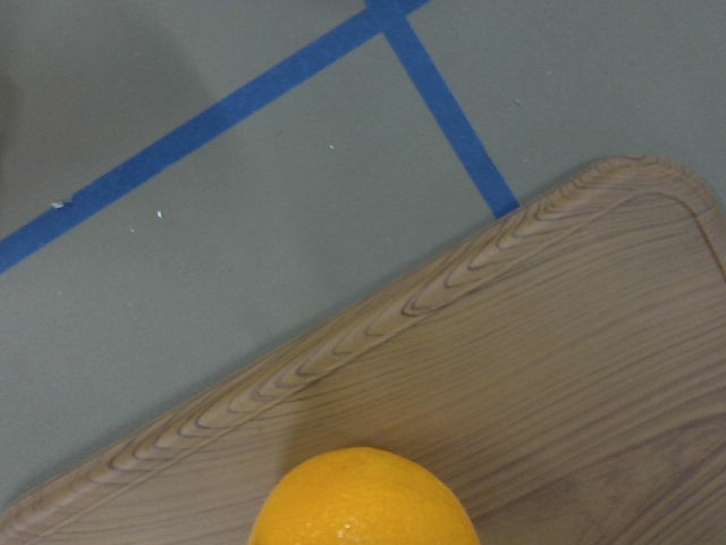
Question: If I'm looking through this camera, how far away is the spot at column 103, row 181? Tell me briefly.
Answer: 189 millimetres, roughly.

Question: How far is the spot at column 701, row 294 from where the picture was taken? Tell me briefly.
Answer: About 185 millimetres.

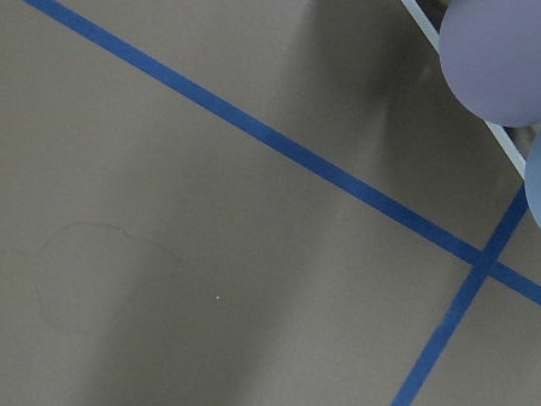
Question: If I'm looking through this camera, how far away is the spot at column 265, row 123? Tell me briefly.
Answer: 328 millimetres, roughly.

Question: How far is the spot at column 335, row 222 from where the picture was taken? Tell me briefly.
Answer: About 325 millimetres.

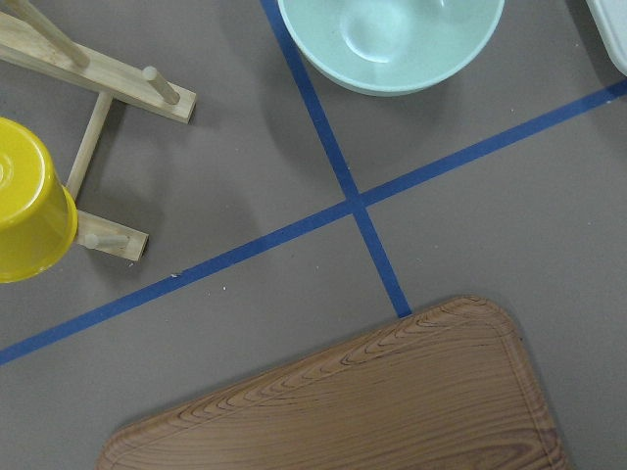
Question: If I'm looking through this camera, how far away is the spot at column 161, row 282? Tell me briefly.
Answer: 317 millimetres, roughly.

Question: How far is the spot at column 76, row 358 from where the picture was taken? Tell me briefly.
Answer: About 317 millimetres.

